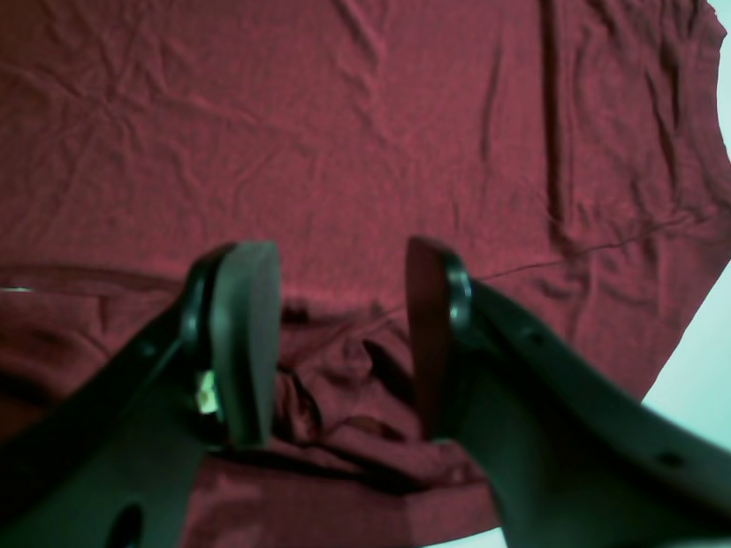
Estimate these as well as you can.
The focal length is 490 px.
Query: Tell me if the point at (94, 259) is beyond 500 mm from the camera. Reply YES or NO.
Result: NO
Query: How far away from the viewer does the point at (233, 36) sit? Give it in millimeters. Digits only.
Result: 324
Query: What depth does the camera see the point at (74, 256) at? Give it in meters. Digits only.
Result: 0.269
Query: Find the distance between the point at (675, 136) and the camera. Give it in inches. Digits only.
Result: 14.1
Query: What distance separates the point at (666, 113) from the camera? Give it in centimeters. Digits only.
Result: 36.0
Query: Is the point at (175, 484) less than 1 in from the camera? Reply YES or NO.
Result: NO
